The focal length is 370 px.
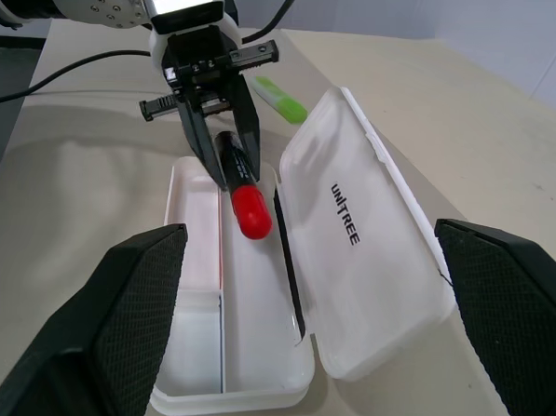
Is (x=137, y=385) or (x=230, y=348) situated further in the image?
(x=230, y=348)

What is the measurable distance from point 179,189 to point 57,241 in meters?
0.09

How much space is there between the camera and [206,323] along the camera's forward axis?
0.681ft

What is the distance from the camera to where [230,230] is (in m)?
0.27

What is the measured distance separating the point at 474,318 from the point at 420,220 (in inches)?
3.21

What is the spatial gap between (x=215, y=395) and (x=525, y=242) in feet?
0.49

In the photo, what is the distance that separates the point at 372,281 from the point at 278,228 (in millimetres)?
108

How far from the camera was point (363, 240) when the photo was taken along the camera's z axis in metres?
0.19

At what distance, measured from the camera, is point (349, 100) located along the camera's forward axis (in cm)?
24.1

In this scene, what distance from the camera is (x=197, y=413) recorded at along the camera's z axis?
0.555 feet

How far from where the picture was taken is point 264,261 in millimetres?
247

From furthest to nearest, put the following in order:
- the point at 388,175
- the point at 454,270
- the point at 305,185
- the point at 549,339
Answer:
the point at 305,185, the point at 388,175, the point at 454,270, the point at 549,339

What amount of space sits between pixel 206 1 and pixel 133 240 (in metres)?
0.17

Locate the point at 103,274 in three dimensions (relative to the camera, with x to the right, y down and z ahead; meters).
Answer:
(-0.032, 0.012, 0.068)

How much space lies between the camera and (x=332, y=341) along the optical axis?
193 mm

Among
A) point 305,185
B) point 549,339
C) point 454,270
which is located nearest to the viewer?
point 549,339

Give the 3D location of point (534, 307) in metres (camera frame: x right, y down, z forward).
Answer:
(0.045, 0.018, 0.063)

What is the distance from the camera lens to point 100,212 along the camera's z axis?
0.876 ft

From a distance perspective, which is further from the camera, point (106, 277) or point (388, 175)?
point (388, 175)

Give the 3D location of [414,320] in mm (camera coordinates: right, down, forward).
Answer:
(56, 46, 147)

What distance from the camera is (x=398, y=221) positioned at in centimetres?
17.3

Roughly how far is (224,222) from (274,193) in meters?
0.06

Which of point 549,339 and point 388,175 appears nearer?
point 549,339
